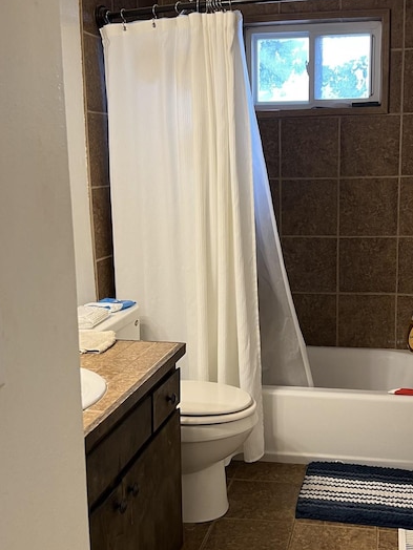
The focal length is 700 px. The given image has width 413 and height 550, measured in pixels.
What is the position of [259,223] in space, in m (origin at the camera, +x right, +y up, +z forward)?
(0.24, 0.23, 3.14)

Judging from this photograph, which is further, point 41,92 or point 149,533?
point 149,533

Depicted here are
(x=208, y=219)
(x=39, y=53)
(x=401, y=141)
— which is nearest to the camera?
(x=39, y=53)

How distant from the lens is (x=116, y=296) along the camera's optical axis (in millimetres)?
3220

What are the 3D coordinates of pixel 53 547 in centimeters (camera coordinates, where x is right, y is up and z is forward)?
(-23, -42, 109)

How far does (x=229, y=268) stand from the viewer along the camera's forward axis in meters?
2.99

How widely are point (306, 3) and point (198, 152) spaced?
48.0 inches

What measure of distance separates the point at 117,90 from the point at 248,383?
1374mm

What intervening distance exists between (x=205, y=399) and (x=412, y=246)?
1.55m

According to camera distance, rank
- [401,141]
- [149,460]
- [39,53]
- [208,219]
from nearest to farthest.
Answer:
1. [39,53]
2. [149,460]
3. [208,219]
4. [401,141]

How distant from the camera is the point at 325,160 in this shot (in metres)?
3.69

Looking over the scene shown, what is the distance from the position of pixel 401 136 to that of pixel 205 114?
1.17m

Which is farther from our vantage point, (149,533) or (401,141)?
(401,141)

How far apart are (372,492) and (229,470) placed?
680mm

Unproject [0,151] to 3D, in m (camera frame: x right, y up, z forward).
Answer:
(-0.26, 0.16, 0.92)

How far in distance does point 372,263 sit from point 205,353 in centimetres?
117

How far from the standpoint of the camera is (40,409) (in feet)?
3.43

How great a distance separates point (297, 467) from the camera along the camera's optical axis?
3211 mm

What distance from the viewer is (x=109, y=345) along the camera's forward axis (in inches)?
94.3

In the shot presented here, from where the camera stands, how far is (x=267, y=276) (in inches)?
126

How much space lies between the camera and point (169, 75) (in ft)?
9.81

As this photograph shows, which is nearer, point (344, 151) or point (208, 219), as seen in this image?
point (208, 219)

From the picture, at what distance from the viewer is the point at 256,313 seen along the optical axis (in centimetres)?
304
